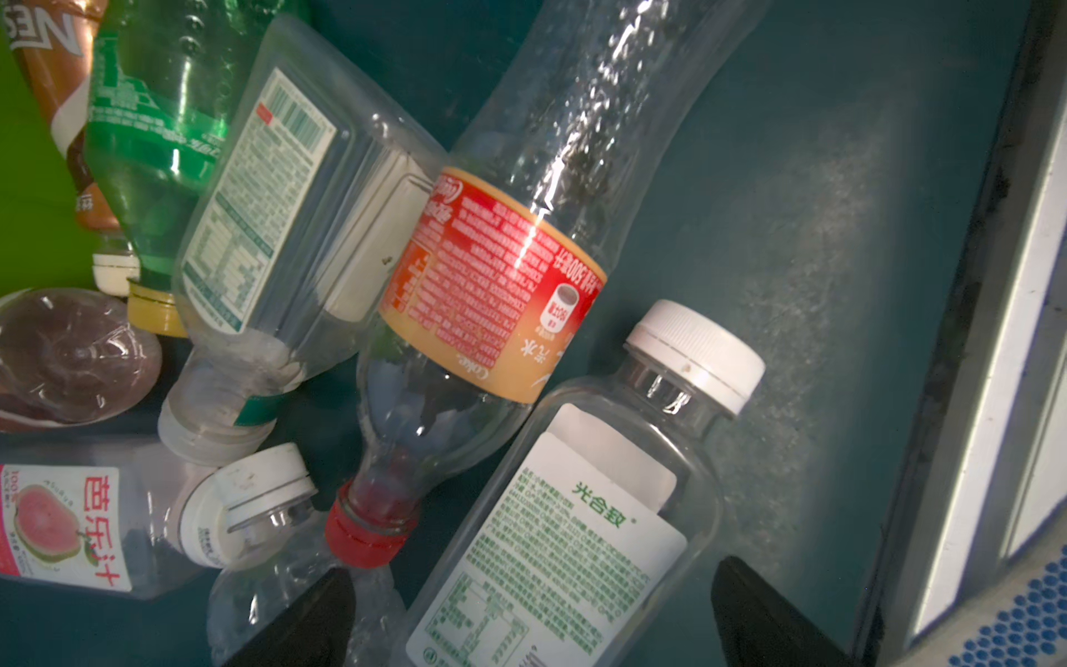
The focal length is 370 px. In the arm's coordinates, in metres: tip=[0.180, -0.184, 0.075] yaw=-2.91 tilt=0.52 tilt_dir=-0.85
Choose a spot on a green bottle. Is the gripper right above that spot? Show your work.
Green bottle: pixel (175, 49)
Where the gripper would land: (541, 546)
Gap right in the picture ~ -0.120 m
Gap up in the picture ~ 0.152 m
Picture right, in the arm's axes = (cos(yaw), sin(yaw)) = (cos(-2.91), sin(-2.91)) = (-0.973, -0.230)
Picture up, in the arm's axes = (-sin(yaw), cos(yaw)) = (0.230, -0.973)
Move = gap right * picture right + gap up * picture up = -0.120 * (-0.973, -0.230) + 0.152 * (0.230, -0.973) = (0.152, -0.120) m
Target = tip + move = (0.180, -0.184) + (0.152, -0.120) = (0.332, -0.304) m
Length of the move = sqrt(0.152**2 + (-0.120)**2) = 0.194 m
Lined up (within 0.02 m)? 0.194 >= 0.02, so no
